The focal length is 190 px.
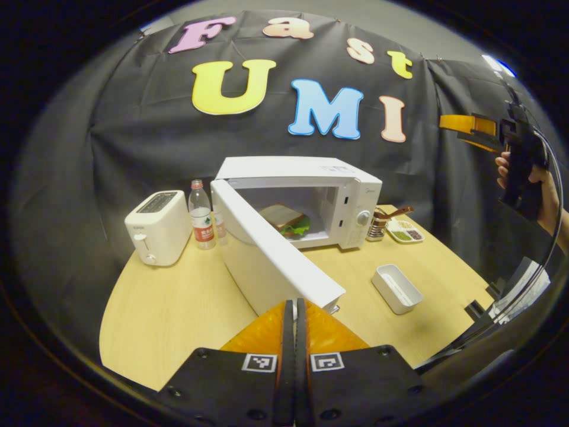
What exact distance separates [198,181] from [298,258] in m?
0.451

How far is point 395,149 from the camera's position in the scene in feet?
2.762

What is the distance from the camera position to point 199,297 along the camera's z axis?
393 mm

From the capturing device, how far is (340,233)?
0.593 m

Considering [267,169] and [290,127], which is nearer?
[267,169]

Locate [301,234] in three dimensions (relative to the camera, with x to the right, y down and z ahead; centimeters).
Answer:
(5.1, 7.3, 57.3)

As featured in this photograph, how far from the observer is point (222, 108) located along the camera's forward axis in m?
0.605

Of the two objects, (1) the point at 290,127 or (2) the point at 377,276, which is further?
(1) the point at 290,127

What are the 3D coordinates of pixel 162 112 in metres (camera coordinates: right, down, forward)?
(-0.492, -0.453, 0.531)

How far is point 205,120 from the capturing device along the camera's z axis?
607mm

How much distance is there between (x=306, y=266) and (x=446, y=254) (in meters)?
0.784

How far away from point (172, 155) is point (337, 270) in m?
0.771

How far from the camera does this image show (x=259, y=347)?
7.5 centimetres

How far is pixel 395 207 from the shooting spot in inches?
38.69

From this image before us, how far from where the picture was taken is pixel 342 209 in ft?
1.784

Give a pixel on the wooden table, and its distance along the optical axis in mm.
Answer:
[175,303], 360 mm

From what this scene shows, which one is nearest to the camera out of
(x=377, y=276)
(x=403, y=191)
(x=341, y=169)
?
(x=377, y=276)

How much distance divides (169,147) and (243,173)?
436 millimetres
